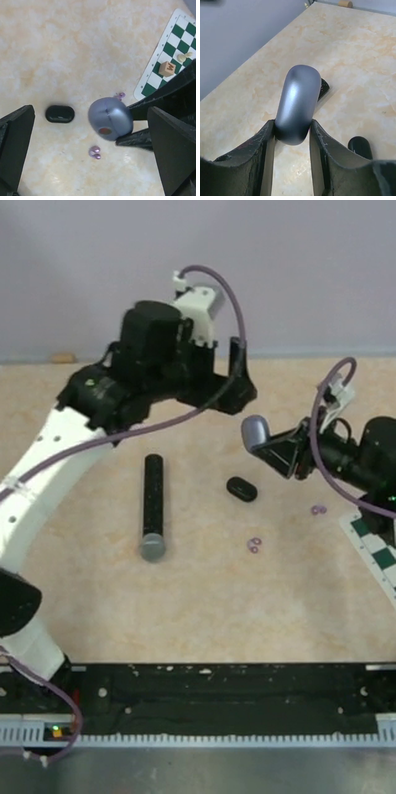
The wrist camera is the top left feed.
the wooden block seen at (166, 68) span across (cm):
4
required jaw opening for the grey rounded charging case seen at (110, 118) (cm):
5
